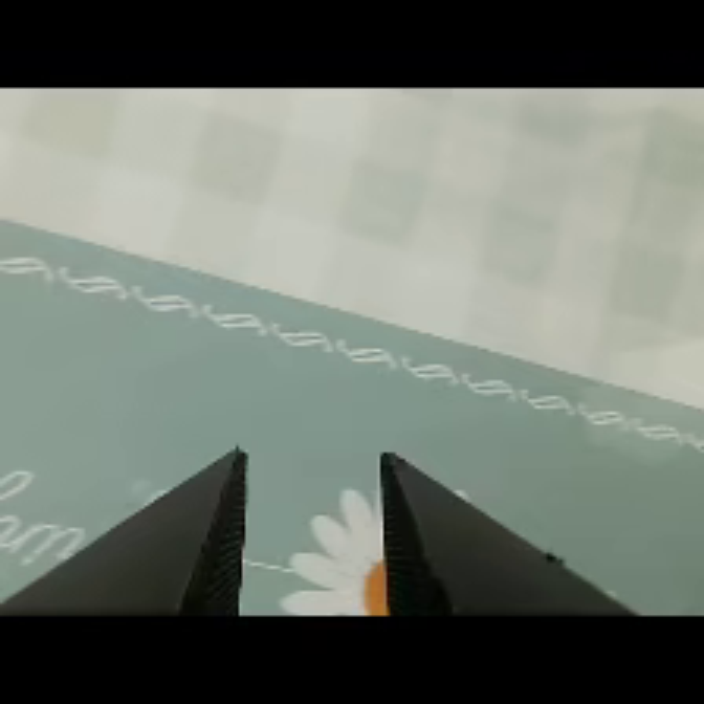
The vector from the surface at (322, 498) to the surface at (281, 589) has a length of 48 mm.
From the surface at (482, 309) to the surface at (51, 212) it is 219 mm.
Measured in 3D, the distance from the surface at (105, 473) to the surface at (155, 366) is 55 mm.
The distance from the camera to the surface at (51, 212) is 353 mm.
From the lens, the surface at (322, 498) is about 377 mm away.
